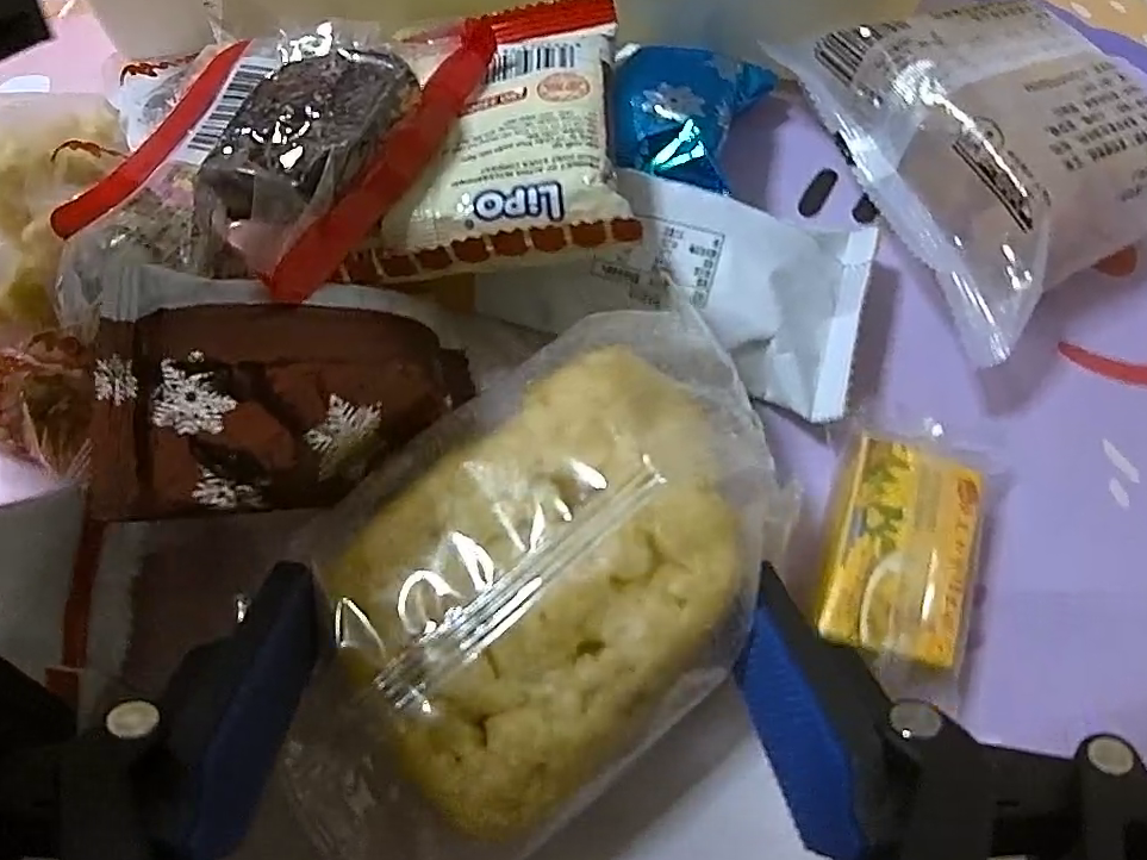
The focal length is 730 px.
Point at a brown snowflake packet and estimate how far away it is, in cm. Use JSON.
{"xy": [259, 421], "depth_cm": 11.8}
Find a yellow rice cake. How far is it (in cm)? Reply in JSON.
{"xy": [544, 575], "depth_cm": 10.1}
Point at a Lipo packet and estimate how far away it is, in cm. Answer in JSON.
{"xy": [533, 147], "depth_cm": 13.9}
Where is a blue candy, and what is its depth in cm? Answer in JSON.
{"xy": [681, 111], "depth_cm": 15.9}
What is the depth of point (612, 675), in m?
0.096
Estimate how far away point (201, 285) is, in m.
0.123
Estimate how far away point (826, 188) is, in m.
0.179
